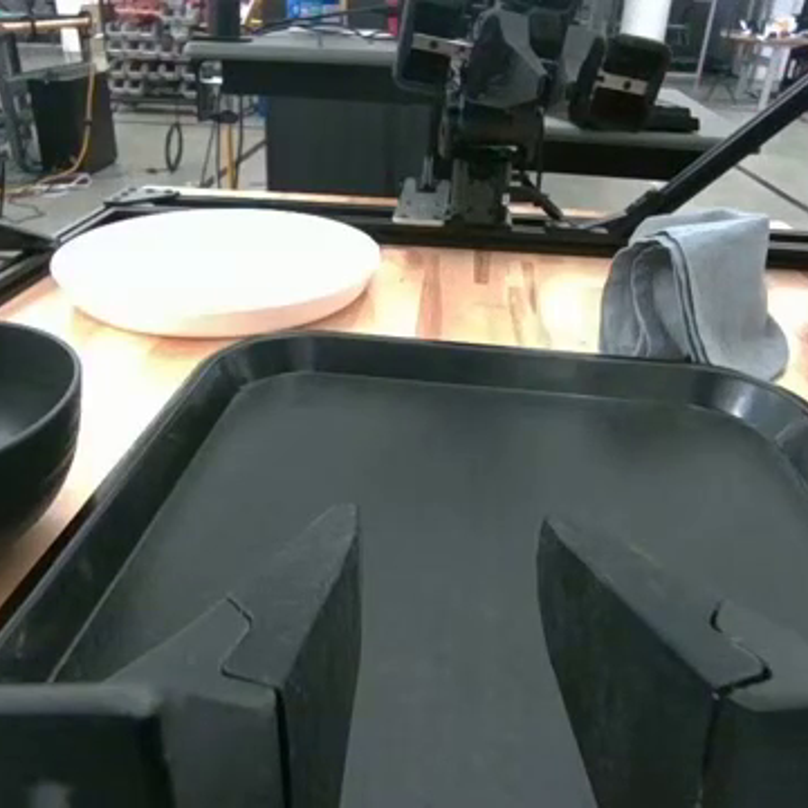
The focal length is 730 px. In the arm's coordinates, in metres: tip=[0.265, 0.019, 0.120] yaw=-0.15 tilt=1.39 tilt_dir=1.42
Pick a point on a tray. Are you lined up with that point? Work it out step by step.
Tray: pixel (492, 450)
Where the gripper would land if lowered vertically: below the picture
Error right in the picture ≈ 0.051 m
Error up in the picture ≈ 0.248 m
Picture right, in the arm's axes = (cos(yaw), sin(yaw)) = (cos(-0.15), sin(-0.15)) = (0.989, -0.149)
Picture up, in the arm's axes = (-sin(yaw), cos(yaw)) = (0.149, 0.989)
Move = error right × picture right + error up × picture up = 0.051 × (0.989, -0.149) + 0.248 × (0.149, 0.989) = (0.087, 0.238) m
New position = tip + move = (0.265, 0.019) + (0.087, 0.238) = (0.352, 0.257) m
Distance to move = √(0.087² + 0.238²) = 0.253 m
Lined up (within 0.02 m)? 0.253 ≥ 0.02, so no
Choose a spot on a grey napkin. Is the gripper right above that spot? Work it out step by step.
Grey napkin: pixel (685, 295)
Where the gripper would land if lowered vertically: below the picture
Error right in the picture ≈ 0.189 m
Error up in the picture ≈ 0.365 m
Picture right, in the arm's axes = (cos(yaw), sin(yaw)) = (cos(-0.15), sin(-0.15)) = (0.989, -0.149)
Picture up, in the arm's axes = (-sin(yaw), cos(yaw)) = (0.149, 0.989)
Move = error right × picture right + error up × picture up = 0.189 × (0.989, -0.149) + 0.365 × (0.149, 0.989) = (0.241, 0.333) m
New position = tip + move = (0.265, 0.019) + (0.241, 0.333) = (0.506, 0.352) m
Distance to move = √(0.241² + 0.333²) = 0.411 m
Lined up (within 0.02 m)? 0.411 ≥ 0.02, so no
